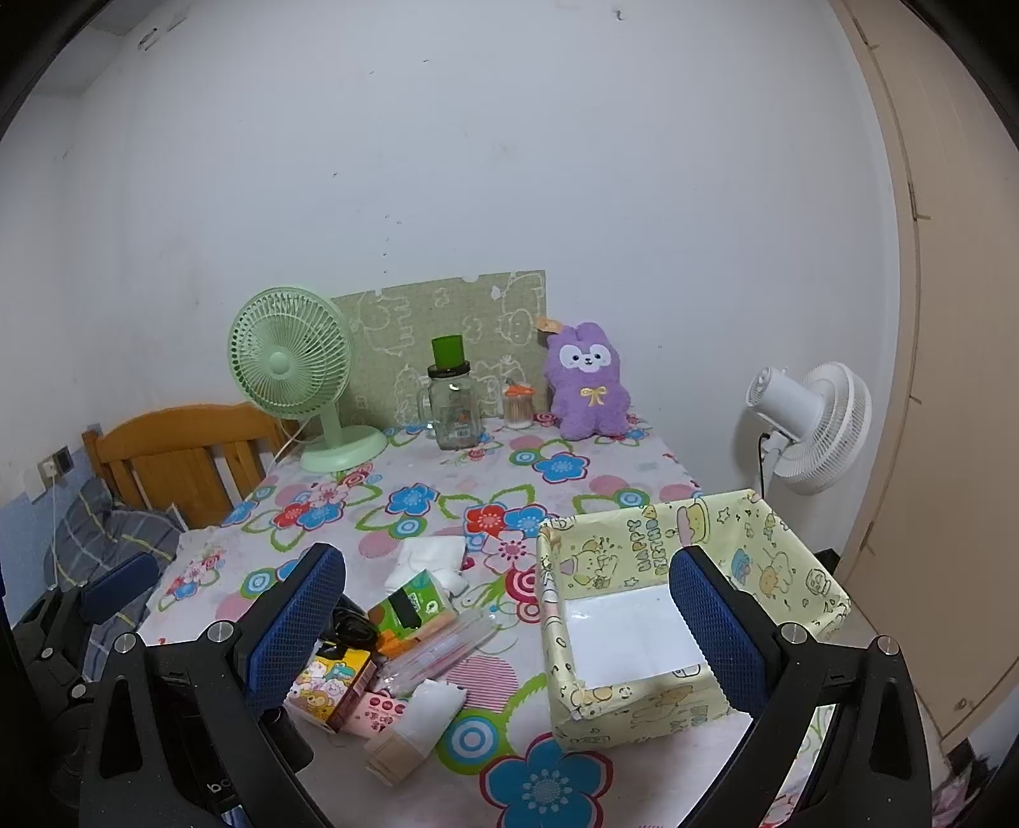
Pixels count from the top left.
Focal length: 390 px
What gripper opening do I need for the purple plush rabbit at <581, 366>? 11.9 centimetres
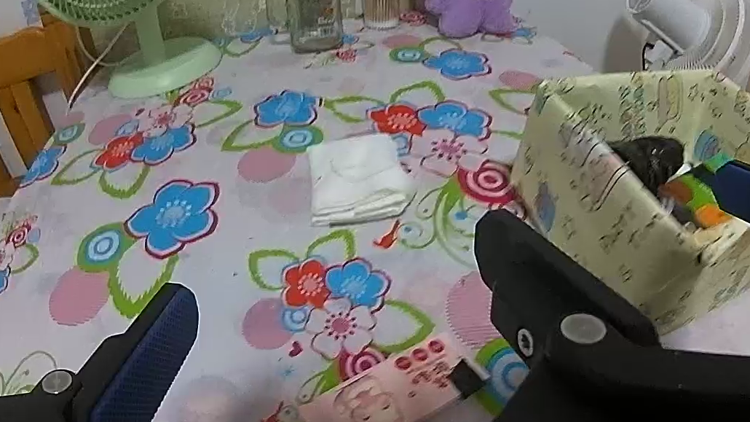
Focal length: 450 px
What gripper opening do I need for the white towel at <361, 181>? 7.1 centimetres
